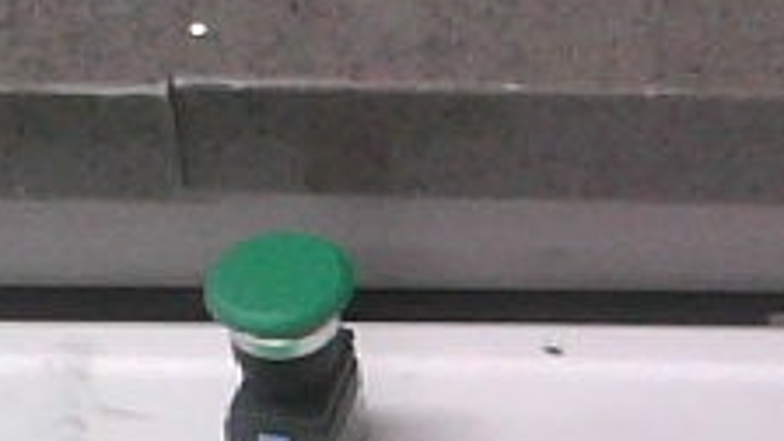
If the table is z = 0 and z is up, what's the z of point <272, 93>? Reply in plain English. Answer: Its height is 9.0 centimeters.
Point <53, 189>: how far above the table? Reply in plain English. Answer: Its height is 5.6 centimeters.
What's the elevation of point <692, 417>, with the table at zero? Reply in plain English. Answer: It's 0.0 centimeters up.
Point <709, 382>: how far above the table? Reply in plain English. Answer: It's 0.0 centimeters up.
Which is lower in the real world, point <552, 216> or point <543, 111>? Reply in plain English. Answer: It's point <552, 216>.
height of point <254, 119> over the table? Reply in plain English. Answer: Its height is 8.1 centimeters.
